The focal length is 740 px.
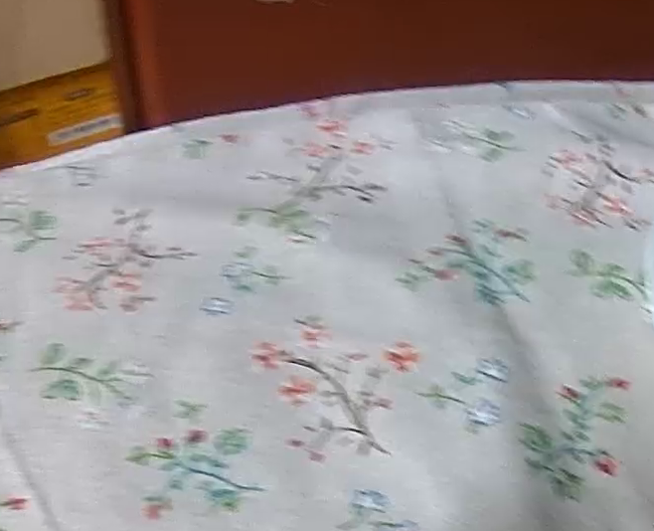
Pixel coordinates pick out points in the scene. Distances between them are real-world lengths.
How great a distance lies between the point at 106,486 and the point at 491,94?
24.5 centimetres

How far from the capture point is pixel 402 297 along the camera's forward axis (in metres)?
0.27

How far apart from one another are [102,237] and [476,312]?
6.21 inches

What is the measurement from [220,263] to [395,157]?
0.09 meters

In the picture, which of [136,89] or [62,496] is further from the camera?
[136,89]

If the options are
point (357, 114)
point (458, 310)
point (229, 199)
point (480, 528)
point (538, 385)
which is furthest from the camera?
point (357, 114)

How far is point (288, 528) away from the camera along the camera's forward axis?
20.5 cm

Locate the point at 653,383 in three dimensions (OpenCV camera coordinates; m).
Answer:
(0.111, 0.039, 0.234)

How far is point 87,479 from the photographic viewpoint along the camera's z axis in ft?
0.73

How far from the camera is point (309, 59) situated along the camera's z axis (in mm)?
330

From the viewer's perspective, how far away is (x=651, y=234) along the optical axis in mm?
267

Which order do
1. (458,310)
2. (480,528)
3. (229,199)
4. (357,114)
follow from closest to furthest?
(480,528), (458,310), (229,199), (357,114)

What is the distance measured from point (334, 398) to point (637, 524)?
104 mm

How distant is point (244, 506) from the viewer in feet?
0.69

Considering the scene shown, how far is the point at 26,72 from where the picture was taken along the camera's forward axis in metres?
0.43

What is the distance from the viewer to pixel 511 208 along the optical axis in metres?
0.30

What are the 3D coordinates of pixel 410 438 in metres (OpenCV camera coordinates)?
(0.025, 0.053, 0.223)

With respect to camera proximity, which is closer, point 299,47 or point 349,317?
point 349,317

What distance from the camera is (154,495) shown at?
216 millimetres

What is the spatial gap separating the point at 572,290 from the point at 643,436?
0.222ft

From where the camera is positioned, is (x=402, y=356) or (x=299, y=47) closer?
(x=402, y=356)

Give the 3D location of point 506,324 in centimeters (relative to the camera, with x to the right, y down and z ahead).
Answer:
(6.3, 2.1, 25.6)

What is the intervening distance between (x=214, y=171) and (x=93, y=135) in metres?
0.20
